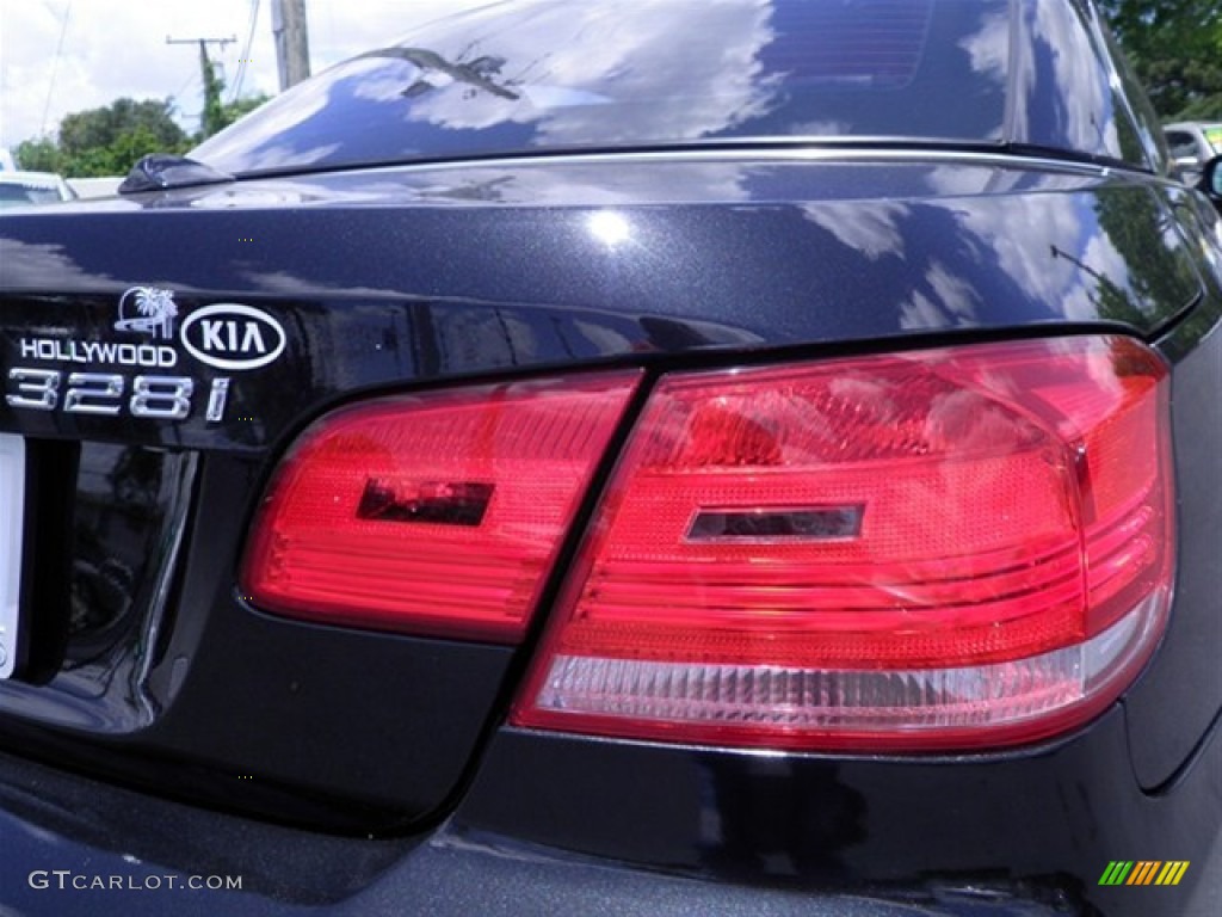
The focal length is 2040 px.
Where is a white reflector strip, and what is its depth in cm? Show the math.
Pixel: (841, 689)
Endpoints: (538, 703), (1139, 645)
Size in the image = √((1139 − 538)² + (703 − 645)²) = 604 px
Real size ≈ 32.0 cm
Depth = focal length × real size / size in the image = 2040 × 32.0 / 604 = 108.1 cm
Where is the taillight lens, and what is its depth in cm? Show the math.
Pixel: (874, 553)
Endpoints: (547, 635), (1167, 479)
Size in the image = √((1167 − 547)² + (635 − 479)²) = 639 px
Real size ≈ 33.7 cm
Depth = focal length × real size / size in the image = 2040 × 33.7 / 639 = 107.6 cm
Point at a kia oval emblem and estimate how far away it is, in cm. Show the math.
Pixel: (233, 337)
Endpoints: (180, 330), (285, 342)
Size in the image = √((285 − 180)² + (342 − 330)²) = 106 px
Real size ≈ 5.8 cm
Depth = focal length × real size / size in the image = 2040 × 5.8 / 106 = 111.6 cm
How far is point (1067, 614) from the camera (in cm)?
108.5
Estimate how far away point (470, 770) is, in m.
1.121
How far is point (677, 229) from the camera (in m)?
1.106
